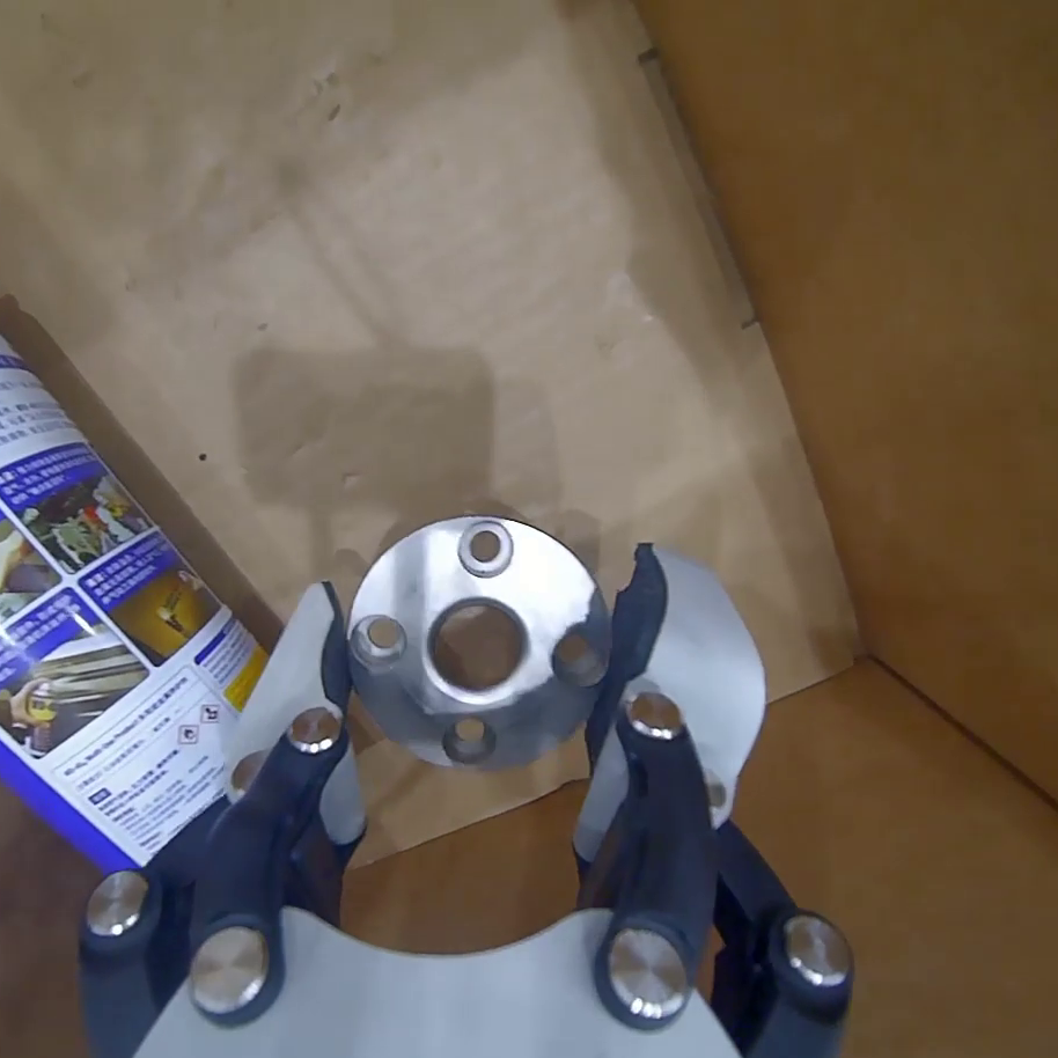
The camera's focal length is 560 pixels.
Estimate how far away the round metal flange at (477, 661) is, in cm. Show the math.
Physical span ≈ 5.0 cm
Endpoints: (471, 766), (486, 517)
Span in the image = √((486 - 471)² + (766 - 517)²) = 249 px
Depth = focal length × physical span / span in the image = 560 × 5.0 / 249 = 11.2 cm
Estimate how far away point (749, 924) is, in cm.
7.2
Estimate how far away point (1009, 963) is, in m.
0.10
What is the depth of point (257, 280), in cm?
12.7
